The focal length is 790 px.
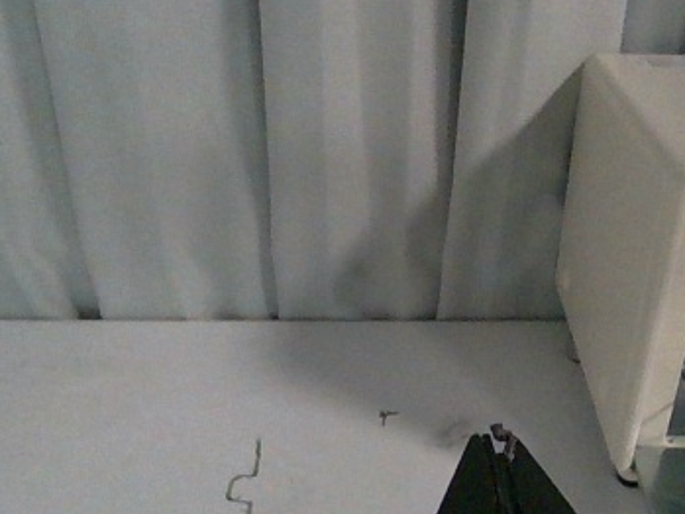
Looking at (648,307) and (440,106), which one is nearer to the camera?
(648,307)

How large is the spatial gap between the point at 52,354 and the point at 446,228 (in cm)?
29.4

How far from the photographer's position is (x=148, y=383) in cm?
54.1

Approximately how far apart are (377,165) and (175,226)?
0.148 metres

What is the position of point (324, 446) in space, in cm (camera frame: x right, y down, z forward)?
(-1.0, 11.7, 48.3)

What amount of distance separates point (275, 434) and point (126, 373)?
12.4 cm

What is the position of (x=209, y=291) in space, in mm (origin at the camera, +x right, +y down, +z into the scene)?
(-98, 26, 590)

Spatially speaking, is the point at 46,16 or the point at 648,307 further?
the point at 46,16

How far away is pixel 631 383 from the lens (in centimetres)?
38.5

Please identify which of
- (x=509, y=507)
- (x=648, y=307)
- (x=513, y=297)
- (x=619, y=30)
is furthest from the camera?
(x=513, y=297)

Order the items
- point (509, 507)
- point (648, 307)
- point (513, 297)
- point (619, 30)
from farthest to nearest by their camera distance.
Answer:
point (513, 297), point (619, 30), point (648, 307), point (509, 507)

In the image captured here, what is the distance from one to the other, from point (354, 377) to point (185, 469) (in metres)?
0.130

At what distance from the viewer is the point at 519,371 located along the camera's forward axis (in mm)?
535

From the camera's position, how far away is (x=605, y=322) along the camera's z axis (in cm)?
43.0

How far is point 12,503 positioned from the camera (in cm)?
45.4

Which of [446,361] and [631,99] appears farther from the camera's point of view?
[446,361]

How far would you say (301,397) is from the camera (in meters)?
0.523

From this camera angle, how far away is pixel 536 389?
1.702ft

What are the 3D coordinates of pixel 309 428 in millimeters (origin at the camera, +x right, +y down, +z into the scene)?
(-21, 108, 496)

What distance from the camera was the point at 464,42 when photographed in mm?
479

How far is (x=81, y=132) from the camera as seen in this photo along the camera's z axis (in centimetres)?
51.5

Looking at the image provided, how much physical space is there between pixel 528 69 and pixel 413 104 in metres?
0.075

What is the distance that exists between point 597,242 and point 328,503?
0.216 meters
